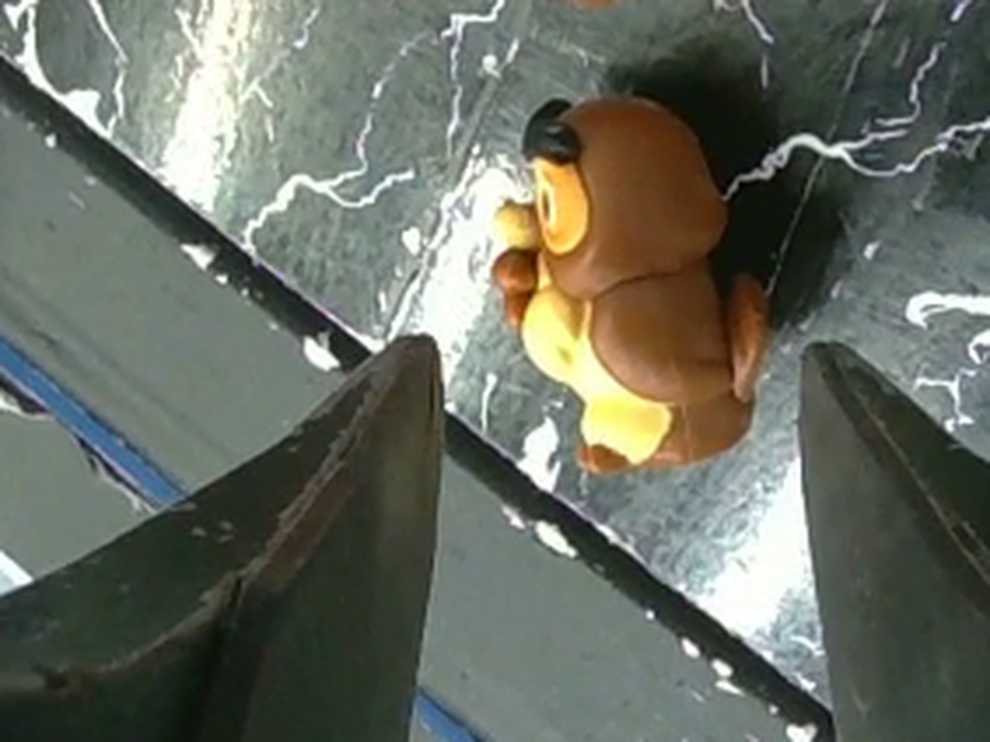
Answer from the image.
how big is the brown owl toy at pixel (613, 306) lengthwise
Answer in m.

around 0.046 meters

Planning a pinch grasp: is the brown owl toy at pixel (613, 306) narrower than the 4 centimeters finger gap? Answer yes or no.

yes

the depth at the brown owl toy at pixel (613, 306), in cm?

around 16.1 centimeters

